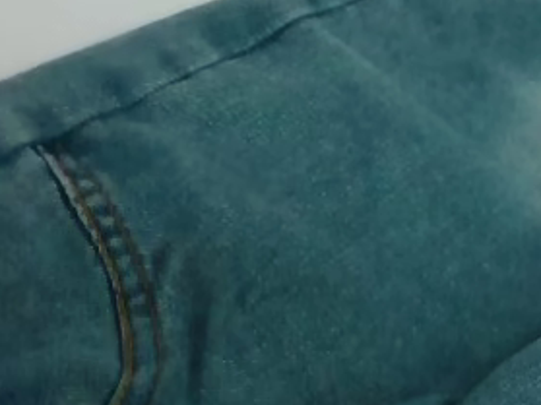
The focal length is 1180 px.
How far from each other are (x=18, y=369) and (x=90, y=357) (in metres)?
0.016

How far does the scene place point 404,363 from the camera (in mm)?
287

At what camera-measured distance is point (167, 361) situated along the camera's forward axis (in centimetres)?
26.0

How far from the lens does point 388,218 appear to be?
0.313 m

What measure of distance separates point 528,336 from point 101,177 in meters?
0.117

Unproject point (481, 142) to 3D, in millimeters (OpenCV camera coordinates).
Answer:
(62, -17, 347)

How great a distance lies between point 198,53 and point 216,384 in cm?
10.3

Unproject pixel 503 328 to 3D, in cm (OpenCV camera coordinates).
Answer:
(6.0, 3.3, 30.5)

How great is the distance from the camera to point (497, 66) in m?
0.374

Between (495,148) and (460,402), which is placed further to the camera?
(495,148)

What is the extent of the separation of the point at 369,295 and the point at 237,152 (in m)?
0.051

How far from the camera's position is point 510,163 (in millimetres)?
346

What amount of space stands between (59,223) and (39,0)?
0.082 meters

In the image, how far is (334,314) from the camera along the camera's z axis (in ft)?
0.941

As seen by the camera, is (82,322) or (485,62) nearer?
(82,322)

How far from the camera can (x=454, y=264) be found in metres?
0.313

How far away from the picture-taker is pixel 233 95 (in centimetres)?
31.9

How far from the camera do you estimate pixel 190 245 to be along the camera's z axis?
280mm

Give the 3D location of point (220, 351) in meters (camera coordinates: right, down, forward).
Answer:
(-0.012, 0.034, 0.267)

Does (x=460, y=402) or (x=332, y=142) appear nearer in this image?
(x=460, y=402)

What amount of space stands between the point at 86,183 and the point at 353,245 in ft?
0.230
